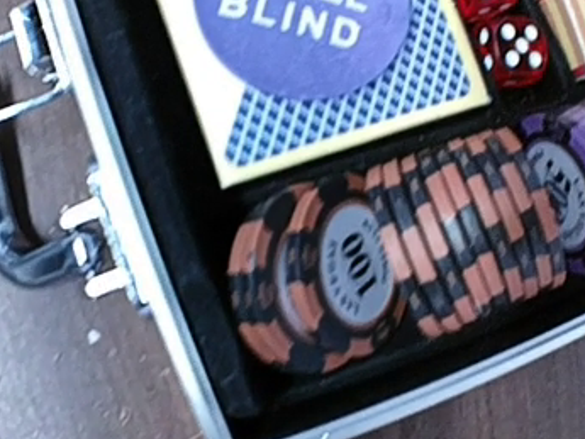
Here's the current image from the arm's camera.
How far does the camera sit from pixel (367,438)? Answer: 14.9 cm.
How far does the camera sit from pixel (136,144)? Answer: 10.6 cm.
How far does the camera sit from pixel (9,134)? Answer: 13.3 cm.
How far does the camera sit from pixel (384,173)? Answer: 11.6 cm.
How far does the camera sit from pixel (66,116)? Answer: 13.5 cm.
